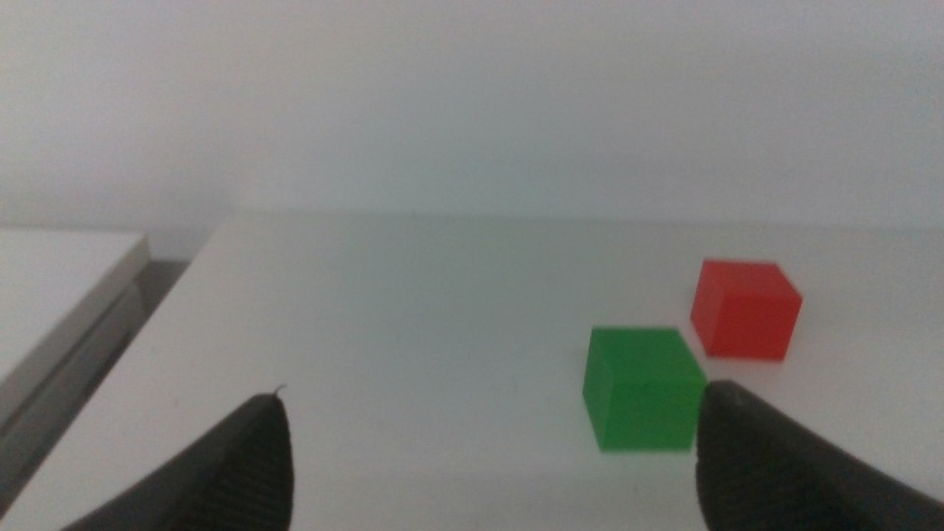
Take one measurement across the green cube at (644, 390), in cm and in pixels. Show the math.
Actual size ≈ 6.7 cm
Endpoints: (644, 328), (644, 450)
Size in the image = 450 − 328 = 122 px
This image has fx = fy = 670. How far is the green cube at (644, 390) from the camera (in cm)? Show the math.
Distance from the camera = focal length × actual size ÷ size in the image = 670 × 6.7 ÷ 122 = 36.8 cm
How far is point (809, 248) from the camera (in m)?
0.613
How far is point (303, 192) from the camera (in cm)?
63.5
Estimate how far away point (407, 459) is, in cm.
35.6
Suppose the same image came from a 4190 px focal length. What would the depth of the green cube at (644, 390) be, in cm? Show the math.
Distance from the camera = focal length × actual size ÷ size in the image = 4190 × 6.7 ÷ 122 = 230.1 cm
